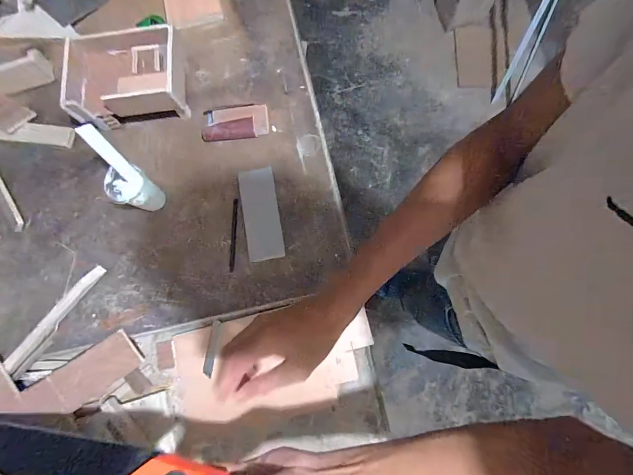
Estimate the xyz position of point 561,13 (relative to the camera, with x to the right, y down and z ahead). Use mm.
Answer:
(998, -915, 1304)

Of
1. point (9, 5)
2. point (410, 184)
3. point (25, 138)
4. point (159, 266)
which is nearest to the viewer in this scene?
point (159, 266)

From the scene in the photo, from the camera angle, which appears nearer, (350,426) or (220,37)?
(350,426)

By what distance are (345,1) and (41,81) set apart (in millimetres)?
1591

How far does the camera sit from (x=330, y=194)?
1.982 ft

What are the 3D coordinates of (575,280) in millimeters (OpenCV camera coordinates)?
(307, 51, 380)

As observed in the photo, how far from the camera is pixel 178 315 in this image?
0.564 meters

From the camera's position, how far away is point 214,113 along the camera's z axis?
2.040 ft

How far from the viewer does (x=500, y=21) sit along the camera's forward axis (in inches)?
63.32

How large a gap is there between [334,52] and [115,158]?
1.465 meters

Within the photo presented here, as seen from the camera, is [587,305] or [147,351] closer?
[587,305]

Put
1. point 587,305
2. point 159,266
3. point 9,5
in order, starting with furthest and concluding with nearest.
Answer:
point 9,5, point 159,266, point 587,305

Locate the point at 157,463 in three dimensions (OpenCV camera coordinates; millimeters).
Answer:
(-191, 272, 385)

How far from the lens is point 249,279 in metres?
0.572

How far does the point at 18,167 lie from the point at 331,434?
0.796m

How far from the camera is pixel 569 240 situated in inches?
15.15

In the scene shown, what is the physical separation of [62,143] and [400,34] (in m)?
1.643

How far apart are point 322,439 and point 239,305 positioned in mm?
276

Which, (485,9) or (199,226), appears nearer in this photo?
(199,226)

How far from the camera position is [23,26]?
27.94 inches

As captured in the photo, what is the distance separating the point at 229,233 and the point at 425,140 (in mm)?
1235

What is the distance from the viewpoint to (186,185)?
60.5 cm

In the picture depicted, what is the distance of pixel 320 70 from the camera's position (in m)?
1.604
